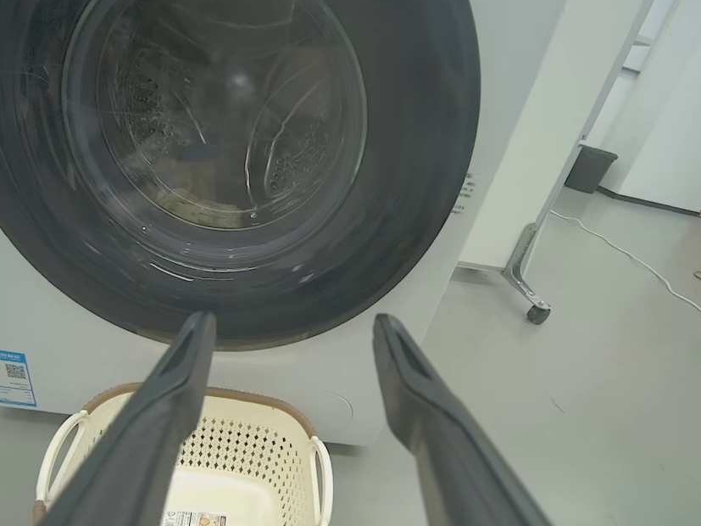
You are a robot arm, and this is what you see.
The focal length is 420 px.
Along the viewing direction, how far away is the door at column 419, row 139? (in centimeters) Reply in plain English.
The estimated depth of the door at column 419, row 139 from the camera is 39.6 centimeters.

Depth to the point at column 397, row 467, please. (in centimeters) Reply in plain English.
In this image, the depth of the point at column 397, row 467 is roughly 67.1 centimeters.

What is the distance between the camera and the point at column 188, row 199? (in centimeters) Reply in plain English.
The point at column 188, row 199 sits 45.2 centimeters from the camera.

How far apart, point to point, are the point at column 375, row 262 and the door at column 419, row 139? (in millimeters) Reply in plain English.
Going straight from the point at column 375, row 262 to the door at column 419, row 139 covers 131 millimeters.

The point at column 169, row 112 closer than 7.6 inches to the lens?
nope

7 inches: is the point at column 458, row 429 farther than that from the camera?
nope

